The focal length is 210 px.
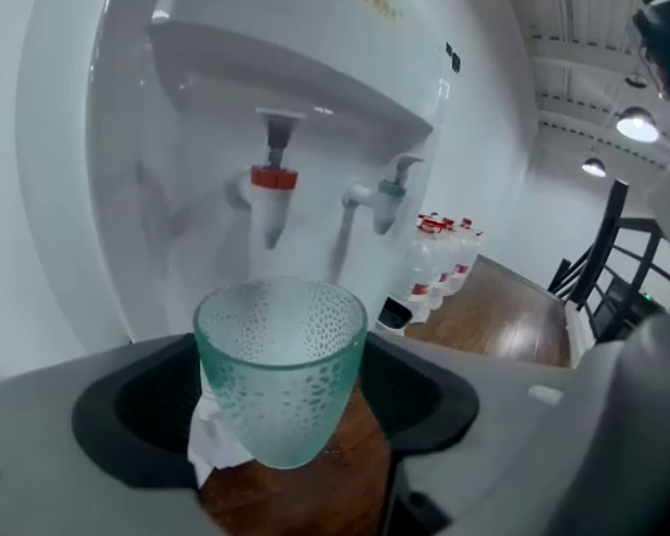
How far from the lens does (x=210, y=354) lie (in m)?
0.063

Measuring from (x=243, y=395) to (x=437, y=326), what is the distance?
1551mm

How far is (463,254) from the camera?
1.430m

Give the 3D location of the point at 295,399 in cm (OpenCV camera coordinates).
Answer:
(-1.2, 4.6, 6.6)

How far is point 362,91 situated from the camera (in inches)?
5.13

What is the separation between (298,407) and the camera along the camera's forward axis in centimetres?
6.9

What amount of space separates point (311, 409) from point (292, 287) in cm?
5.6

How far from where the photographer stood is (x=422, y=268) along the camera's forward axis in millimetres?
1065

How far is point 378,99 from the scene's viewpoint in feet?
0.470

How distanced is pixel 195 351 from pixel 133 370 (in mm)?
29

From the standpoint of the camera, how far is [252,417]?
0.229ft

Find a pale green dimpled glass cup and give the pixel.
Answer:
(281, 366)

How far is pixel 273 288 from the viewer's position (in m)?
0.102

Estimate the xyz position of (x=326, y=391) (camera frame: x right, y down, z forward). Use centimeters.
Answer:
(-0.2, 4.4, 7.0)

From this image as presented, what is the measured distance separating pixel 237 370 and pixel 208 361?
0.014 metres
